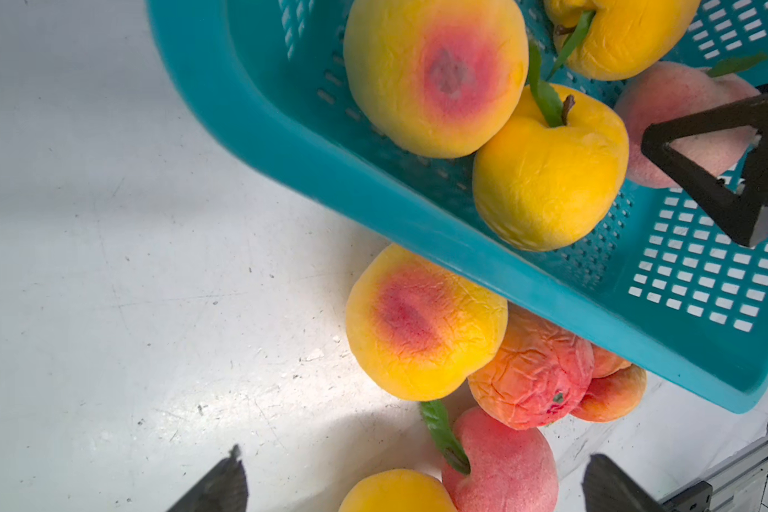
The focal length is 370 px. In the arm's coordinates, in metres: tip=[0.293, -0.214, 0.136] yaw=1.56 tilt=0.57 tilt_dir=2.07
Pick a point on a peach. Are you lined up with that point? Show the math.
Peach: pixel (434, 28)
Spot straight below the gripper: (293, 319)
Offset right in the picture ≈ 0.038 m
Offset up in the picture ≈ 0.115 m
Picture right, in the arm's axes = (cos(yaw), sin(yaw)) = (cos(1.56), sin(1.56)) = (0.011, 1.000)
Picture up, in the arm's axes = (-sin(yaw), cos(yaw)) = (-1.000, 0.011)
Move = offset right × picture right + offset up × picture up = 0.038 × (0.011, 1.000) + 0.115 × (-1.000, 0.011) = (-0.115, 0.039) m
Target = tip + move = (0.293, -0.214) + (-0.115, 0.039) = (0.178, -0.175) m
Length of the move = √((-0.115)² + 0.039²) = 0.121 m
Lined up (within 0.02 m)? 0.121 ≥ 0.02, so no
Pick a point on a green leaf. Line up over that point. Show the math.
Green leaf: pixel (434, 414)
Spot straight below the gripper: (293, 319)
Offset right in the picture ≈ 0.083 m
Offset up in the picture ≈ -0.071 m
Picture right, in the arm's axes = (cos(yaw), sin(yaw)) = (cos(1.56), sin(1.56)) = (0.011, 1.000)
Picture up, in the arm's axes = (-sin(yaw), cos(yaw)) = (-1.000, 0.011)
Move = offset right × picture right + offset up × picture up = 0.083 × (0.011, 1.000) + (-0.071) × (-1.000, 0.011) = (0.072, 0.082) m
Target = tip + move = (0.293, -0.214) + (0.072, 0.082) = (0.365, -0.132) m
Length of the move = √(0.072² + 0.082²) = 0.109 m
Already lined up (within 0.02 m)? 0.109 ≥ 0.02, so no
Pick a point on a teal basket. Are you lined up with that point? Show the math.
Teal basket: pixel (681, 299)
Spot straight below the gripper: (293, 319)
Offset right in the picture ≈ 0.264 m
Offset up in the picture ≈ -0.014 m (measured in the arm's xy plane; from this camera angle, the point appears above the landing spot)
Picture right, in the arm's axes = (cos(yaw), sin(yaw)) = (cos(1.56), sin(1.56)) = (0.011, 1.000)
Picture up, in the arm's axes = (-sin(yaw), cos(yaw)) = (-1.000, 0.011)
Move = offset right × picture right + offset up × picture up = 0.264 × (0.011, 1.000) + (-0.014) × (-1.000, 0.011) = (0.017, 0.264) m
Target = tip + move = (0.293, -0.214) + (0.017, 0.264) = (0.310, 0.050) m
Length of the move = √(0.017² + 0.264²) = 0.265 m
Lined up (within 0.02 m)? 0.265 ≥ 0.02, so no
